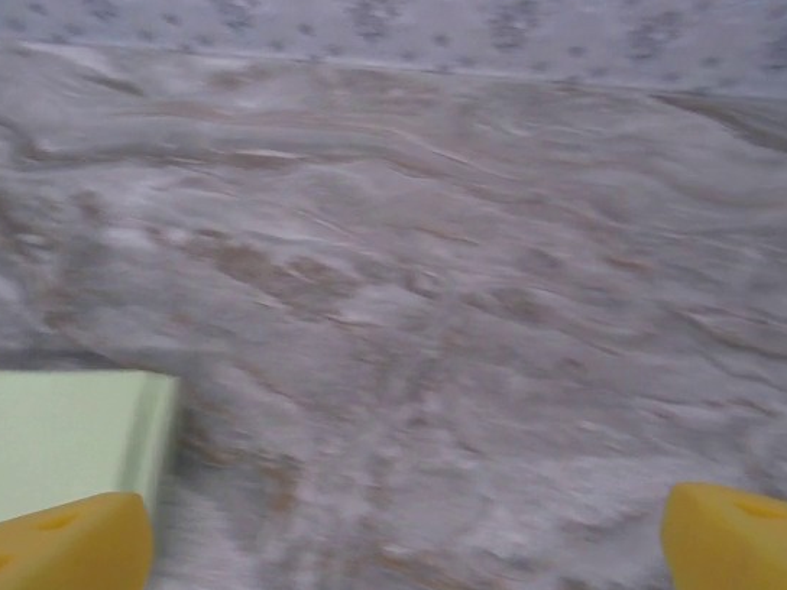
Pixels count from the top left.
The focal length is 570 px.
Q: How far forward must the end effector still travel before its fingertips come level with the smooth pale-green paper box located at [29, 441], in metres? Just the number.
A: 0.140
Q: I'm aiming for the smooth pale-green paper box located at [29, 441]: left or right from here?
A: left
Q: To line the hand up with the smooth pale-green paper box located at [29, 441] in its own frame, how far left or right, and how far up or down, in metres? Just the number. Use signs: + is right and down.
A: (-0.173, 0.099)
